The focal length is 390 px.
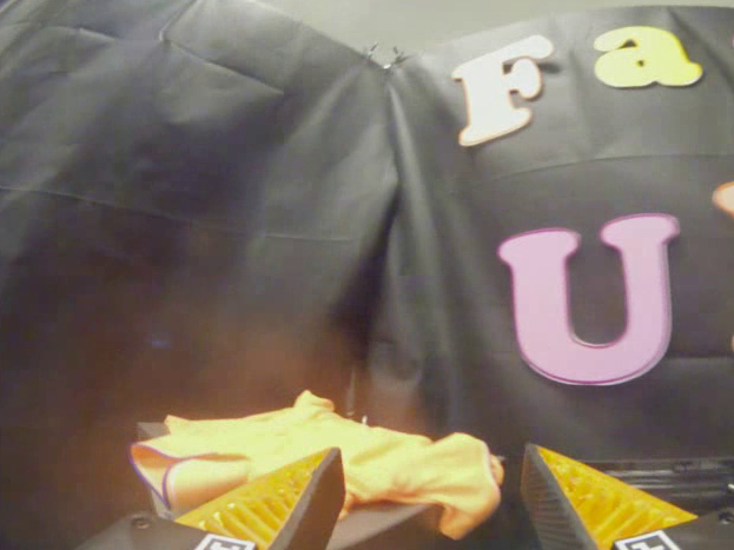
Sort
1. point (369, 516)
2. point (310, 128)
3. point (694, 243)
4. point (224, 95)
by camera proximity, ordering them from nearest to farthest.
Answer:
point (369, 516) → point (694, 243) → point (224, 95) → point (310, 128)

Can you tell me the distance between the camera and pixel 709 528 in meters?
0.041

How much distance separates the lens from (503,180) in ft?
2.225

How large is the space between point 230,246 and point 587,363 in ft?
2.032

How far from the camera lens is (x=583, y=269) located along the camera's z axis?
0.542m

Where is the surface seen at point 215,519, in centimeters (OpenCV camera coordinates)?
(-4.8, 7.6, 8.1)

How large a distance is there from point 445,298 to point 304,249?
0.950 ft

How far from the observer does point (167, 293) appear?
0.550m

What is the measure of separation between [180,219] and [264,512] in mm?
580

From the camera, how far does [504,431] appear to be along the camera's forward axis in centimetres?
60.6

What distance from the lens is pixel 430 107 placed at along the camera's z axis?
2.795 feet

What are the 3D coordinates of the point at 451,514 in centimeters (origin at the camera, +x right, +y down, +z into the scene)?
(5.8, 22.2, 25.1)

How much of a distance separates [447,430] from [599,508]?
67.4 centimetres

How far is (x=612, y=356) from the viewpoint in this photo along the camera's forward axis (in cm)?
48.7

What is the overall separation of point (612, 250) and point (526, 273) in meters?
0.159

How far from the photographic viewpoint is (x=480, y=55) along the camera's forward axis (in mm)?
788

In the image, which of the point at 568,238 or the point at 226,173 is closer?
the point at 568,238

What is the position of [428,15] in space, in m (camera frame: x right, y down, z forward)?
(0.118, -0.850, 0.850)

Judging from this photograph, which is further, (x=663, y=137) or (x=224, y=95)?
(x=224, y=95)

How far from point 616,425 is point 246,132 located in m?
0.860

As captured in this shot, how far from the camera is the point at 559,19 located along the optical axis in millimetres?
664

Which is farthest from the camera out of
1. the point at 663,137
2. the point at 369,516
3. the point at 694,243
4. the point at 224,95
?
the point at 224,95

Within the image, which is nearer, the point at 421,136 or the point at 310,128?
the point at 310,128
